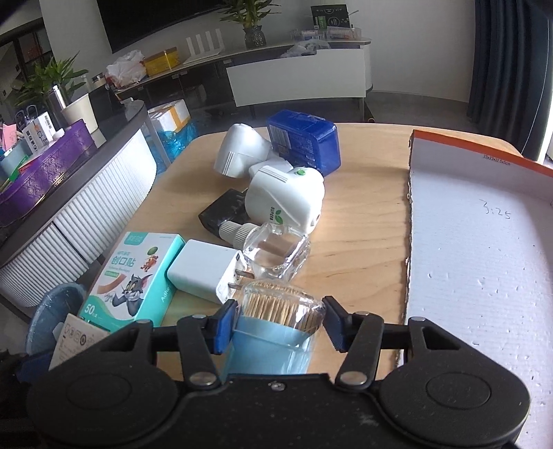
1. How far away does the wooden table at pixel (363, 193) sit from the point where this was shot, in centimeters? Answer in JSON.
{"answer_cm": 24.6}
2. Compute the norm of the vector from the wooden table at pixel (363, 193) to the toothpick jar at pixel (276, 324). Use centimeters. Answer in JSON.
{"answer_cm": 18.3}
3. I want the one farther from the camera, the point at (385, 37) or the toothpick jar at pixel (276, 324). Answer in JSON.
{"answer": "point at (385, 37)"}
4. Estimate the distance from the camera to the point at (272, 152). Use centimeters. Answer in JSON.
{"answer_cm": 27.2}
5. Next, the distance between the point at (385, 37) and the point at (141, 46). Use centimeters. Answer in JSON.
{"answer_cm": 148.0}
